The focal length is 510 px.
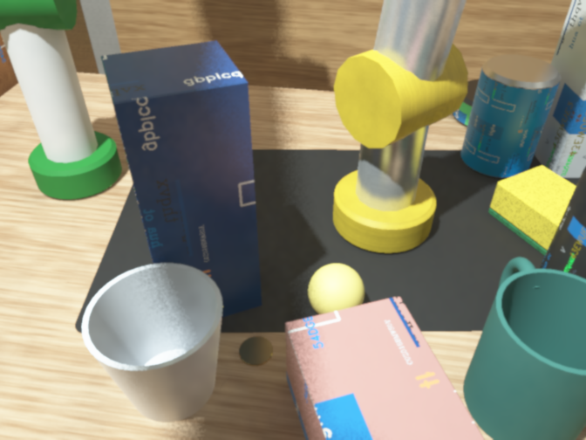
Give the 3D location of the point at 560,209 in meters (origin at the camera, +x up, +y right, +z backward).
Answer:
(0.009, 0.233, -0.435)

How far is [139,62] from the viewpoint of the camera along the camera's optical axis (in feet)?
0.98

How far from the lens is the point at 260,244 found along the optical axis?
1.504ft

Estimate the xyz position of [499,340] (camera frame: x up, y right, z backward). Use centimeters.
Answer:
(-6.8, 11.7, -28.4)

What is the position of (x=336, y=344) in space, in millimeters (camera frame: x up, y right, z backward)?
(-74, 26, -300)

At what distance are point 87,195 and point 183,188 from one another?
0.24 metres

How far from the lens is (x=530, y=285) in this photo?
0.32 meters

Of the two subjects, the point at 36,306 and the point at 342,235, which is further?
the point at 342,235

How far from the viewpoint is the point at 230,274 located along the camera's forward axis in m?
0.37

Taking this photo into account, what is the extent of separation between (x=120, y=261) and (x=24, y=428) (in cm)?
15.2

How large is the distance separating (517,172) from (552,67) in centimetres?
10.8

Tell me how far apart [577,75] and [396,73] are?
0.25 meters

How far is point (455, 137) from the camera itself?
0.60m

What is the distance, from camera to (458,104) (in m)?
0.40

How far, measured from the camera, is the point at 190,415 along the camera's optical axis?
332 mm

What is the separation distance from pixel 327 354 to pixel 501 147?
0.33 metres

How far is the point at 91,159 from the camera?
0.50m

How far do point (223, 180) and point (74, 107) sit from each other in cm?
23.7

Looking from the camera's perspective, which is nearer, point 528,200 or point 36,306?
point 36,306

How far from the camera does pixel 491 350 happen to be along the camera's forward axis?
0.29 meters
